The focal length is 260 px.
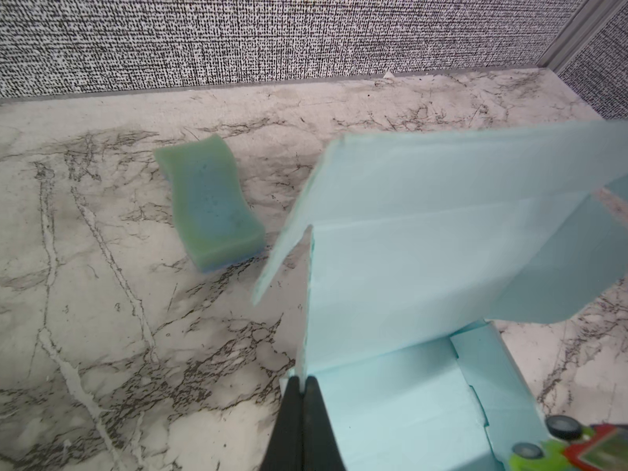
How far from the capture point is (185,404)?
0.170 metres

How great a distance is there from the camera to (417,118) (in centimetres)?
36.7

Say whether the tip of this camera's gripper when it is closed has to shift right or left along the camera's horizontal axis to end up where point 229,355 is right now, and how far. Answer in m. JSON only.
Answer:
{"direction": "left", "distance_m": 0.056}

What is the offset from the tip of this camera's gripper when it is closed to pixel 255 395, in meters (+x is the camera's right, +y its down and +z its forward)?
(-0.035, 0.052, 0.088)

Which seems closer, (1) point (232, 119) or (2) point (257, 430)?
(2) point (257, 430)

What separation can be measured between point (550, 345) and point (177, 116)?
42.6cm

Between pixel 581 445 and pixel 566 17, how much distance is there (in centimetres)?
67.2

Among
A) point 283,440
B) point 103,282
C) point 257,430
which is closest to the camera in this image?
point 283,440

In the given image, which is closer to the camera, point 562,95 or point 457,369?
point 457,369

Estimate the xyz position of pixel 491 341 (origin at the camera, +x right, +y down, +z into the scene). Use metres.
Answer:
(0.127, 0.071, 0.196)

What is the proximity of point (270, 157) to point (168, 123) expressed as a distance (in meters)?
0.117

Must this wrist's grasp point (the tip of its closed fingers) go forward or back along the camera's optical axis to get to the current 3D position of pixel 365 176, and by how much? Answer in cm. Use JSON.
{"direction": "back", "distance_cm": 2.3}

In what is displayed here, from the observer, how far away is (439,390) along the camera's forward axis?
0.670 feet

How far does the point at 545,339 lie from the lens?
9.70 inches

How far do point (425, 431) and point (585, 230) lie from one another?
0.153 metres

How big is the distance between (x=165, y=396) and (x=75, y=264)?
12.2 centimetres

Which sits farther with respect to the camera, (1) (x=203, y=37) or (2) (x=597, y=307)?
(1) (x=203, y=37)

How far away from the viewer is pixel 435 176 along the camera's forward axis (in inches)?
3.20

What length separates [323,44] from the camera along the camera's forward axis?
0.373 meters

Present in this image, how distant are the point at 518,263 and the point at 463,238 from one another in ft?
0.224

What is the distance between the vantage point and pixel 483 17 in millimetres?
435

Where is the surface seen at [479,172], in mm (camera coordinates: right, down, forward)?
(53, -19, 89)

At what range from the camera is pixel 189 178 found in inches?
8.50

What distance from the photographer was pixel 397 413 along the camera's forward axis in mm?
191

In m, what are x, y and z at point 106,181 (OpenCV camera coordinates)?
(-0.194, -0.047, 0.236)

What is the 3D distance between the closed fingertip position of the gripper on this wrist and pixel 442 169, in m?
0.084

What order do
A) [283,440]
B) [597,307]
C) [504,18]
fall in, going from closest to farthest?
[283,440]
[597,307]
[504,18]
